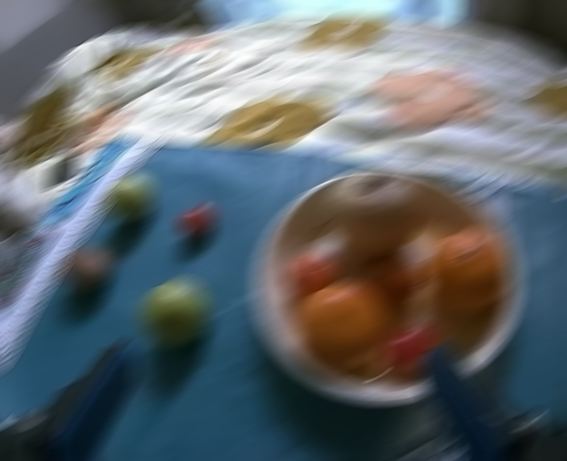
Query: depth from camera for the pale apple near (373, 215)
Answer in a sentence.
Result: Measured from the camera, the pale apple near (373, 215) is 235mm away.
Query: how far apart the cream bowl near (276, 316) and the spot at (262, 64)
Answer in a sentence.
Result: Measured in 3D, the distance from the cream bowl near (276, 316) to the spot at (262, 64) is 950mm.
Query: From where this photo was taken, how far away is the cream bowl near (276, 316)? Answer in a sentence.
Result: The scene depth at the cream bowl near (276, 316) is 240mm.
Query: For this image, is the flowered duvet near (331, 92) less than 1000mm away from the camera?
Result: yes
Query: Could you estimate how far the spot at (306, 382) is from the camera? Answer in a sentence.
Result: The image puts the spot at (306, 382) at a depth of 232mm.
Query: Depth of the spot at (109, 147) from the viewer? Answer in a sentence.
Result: The distance from the camera to the spot at (109, 147) is 508mm.
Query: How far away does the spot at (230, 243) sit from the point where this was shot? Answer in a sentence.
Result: Measured from the camera, the spot at (230, 243) is 328mm away.
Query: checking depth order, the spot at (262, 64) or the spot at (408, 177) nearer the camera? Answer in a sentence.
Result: Between the spot at (262, 64) and the spot at (408, 177), the one closer to the camera is the spot at (408, 177).
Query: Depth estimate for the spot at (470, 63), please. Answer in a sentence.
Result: The spot at (470, 63) is at a depth of 769mm.
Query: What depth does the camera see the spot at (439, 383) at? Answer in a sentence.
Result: The spot at (439, 383) is at a depth of 91mm.
